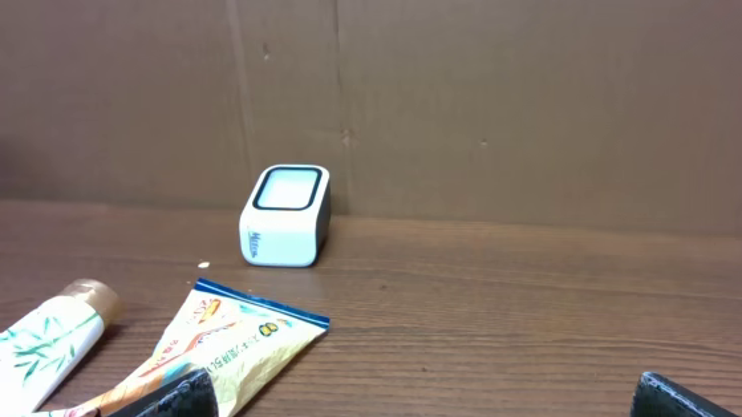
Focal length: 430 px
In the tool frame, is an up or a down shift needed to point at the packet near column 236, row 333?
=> down
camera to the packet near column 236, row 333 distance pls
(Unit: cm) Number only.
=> 32.2
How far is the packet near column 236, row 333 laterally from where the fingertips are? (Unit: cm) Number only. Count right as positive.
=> -13.9
